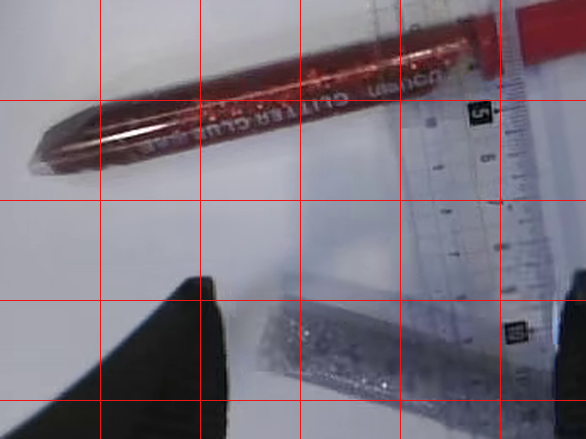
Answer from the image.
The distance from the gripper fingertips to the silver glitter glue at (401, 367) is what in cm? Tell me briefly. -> approx 7.7 centimeters
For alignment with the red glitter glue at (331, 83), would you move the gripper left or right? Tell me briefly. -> Confirmed: left.
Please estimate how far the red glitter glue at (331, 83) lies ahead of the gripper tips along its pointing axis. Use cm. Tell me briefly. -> 6.7 centimeters ahead.
